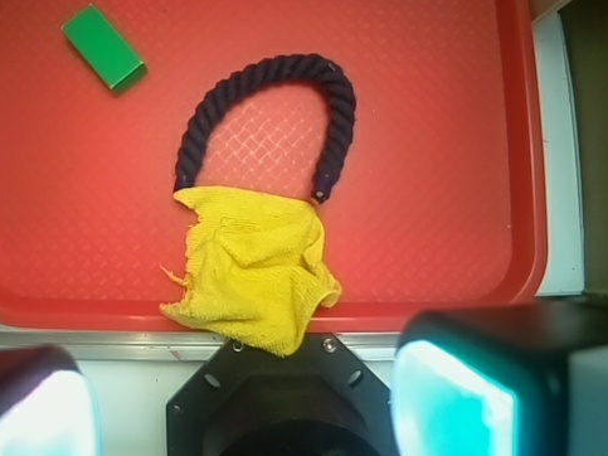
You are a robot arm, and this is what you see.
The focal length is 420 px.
max dimension of the green block (millimetres) = 63
the green block camera range (millimetres) = 276
the green block_width (millimetres) = 30
